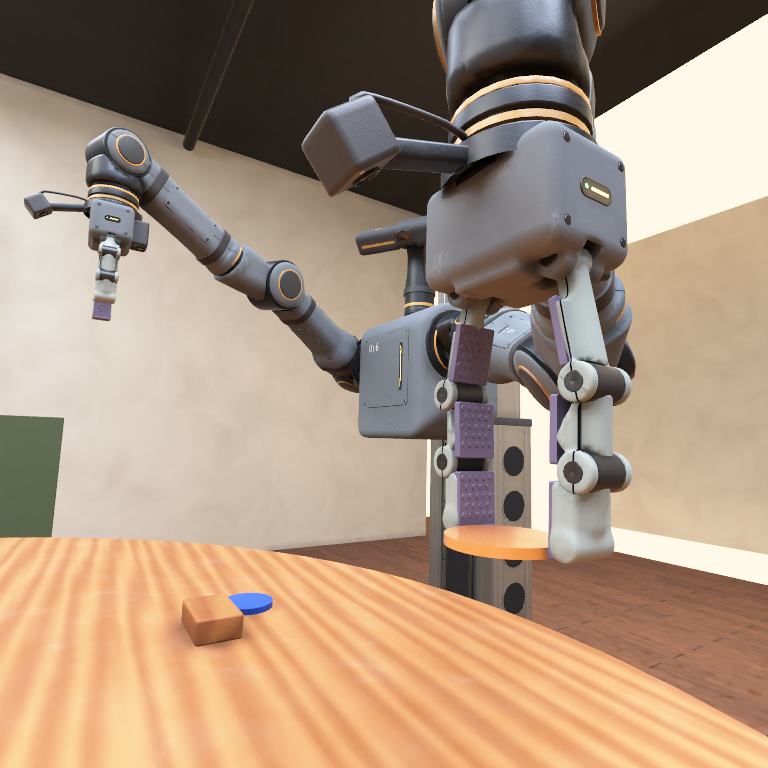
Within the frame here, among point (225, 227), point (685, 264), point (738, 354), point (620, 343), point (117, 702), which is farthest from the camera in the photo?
point (685, 264)

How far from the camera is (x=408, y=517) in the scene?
4.565 m

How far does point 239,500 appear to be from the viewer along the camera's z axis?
147.34 inches

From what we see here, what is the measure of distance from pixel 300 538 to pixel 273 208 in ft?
9.157

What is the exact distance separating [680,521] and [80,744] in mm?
5708

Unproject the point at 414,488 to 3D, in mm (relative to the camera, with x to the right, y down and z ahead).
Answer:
(294, 1007, 4631)

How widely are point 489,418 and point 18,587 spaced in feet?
1.610

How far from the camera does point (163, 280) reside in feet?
11.761

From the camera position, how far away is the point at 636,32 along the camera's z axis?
2.713 m

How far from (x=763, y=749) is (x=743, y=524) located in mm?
5289

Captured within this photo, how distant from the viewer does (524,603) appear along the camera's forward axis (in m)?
0.931

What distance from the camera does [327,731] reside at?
245 mm

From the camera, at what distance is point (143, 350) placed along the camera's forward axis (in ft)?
11.391

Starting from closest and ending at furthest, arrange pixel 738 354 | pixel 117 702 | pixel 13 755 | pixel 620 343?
pixel 13 755 < pixel 117 702 < pixel 620 343 < pixel 738 354

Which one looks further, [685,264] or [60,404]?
[685,264]

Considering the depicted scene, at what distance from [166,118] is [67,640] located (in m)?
4.113

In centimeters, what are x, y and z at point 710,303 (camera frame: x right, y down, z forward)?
(325.0, -80.1, 478.5)

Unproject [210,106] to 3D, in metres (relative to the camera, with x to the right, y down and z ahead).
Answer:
(-1.167, -1.866, 3.232)

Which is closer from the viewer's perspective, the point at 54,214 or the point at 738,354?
the point at 54,214

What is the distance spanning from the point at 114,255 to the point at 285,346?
3476 millimetres

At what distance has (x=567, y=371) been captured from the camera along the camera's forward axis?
0.568 feet

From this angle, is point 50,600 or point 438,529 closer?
point 50,600

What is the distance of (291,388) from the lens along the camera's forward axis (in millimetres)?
4050
